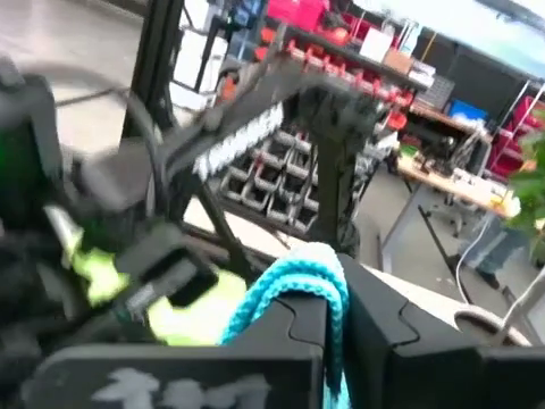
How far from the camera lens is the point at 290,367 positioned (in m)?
0.034

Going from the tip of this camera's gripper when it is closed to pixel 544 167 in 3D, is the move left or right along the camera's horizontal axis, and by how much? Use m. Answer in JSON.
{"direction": "right", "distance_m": 0.293}

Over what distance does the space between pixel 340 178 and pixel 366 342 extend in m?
0.434

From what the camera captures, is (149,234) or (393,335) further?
(149,234)

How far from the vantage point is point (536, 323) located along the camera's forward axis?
2504mm

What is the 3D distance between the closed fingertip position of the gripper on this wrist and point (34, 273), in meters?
0.150

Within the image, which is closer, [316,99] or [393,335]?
[393,335]

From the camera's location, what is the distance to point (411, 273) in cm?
257.5

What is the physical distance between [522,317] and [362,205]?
150.3 cm

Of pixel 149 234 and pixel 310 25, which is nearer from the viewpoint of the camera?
pixel 149 234

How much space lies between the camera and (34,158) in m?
0.201

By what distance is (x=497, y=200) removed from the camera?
6.835 ft

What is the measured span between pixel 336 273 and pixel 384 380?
25mm

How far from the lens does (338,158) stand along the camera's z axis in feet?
1.485

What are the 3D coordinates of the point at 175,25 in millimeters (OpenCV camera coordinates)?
(-123, -228, 473)

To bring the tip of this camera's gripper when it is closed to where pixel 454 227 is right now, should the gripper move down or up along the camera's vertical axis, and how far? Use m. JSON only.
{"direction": "down", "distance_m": 0.204}

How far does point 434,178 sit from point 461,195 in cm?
17.5

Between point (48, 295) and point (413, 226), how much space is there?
11.378 feet

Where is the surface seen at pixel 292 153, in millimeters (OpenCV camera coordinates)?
(116, -288, 2088)

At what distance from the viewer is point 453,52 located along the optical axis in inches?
149.81

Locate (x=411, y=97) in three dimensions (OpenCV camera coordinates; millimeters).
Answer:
(735, -566, 1892)

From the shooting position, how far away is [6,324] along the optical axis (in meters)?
0.177

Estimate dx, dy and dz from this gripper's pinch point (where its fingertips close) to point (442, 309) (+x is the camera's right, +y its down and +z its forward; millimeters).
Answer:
(337, 200, 632)

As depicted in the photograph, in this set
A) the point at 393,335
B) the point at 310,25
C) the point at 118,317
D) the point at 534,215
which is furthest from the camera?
the point at 310,25

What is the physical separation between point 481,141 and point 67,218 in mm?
3822

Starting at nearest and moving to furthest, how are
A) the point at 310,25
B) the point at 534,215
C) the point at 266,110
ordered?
the point at 266,110 → the point at 534,215 → the point at 310,25

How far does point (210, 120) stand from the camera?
0.992 ft
